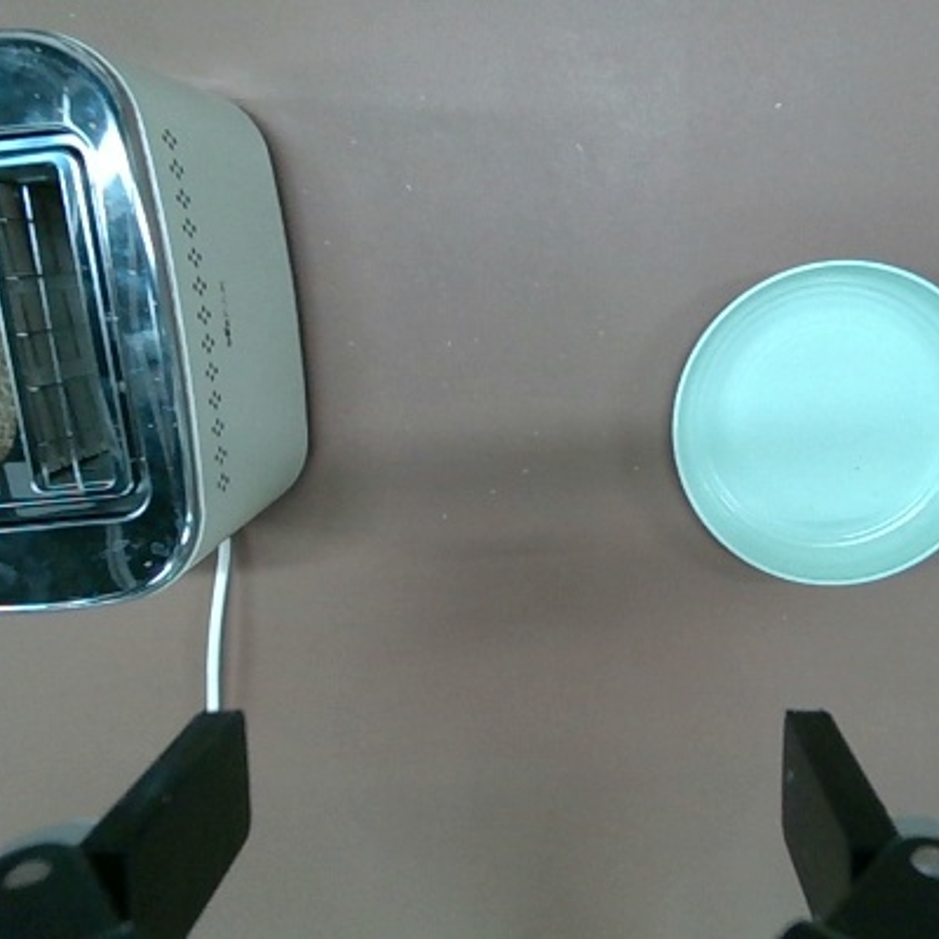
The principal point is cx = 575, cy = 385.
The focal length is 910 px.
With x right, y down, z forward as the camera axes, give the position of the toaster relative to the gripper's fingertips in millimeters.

[-185, -141, 208]

